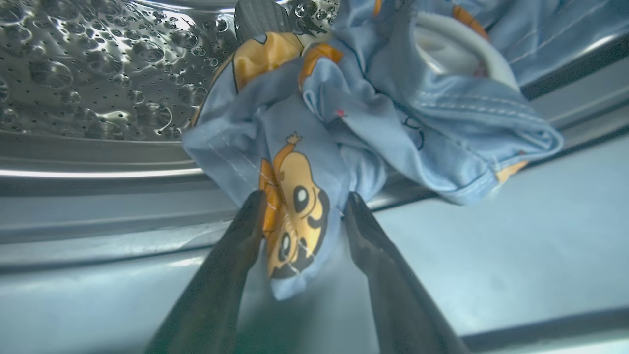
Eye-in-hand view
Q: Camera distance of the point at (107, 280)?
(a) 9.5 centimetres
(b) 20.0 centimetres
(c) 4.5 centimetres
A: (a) 9.5 centimetres
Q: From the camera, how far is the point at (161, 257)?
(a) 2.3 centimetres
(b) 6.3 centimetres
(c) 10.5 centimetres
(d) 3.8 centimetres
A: (c) 10.5 centimetres
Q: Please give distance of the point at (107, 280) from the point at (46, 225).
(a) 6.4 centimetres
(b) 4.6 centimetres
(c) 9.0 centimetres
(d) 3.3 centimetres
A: (d) 3.3 centimetres
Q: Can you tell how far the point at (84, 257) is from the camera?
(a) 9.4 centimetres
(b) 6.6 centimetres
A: (a) 9.4 centimetres
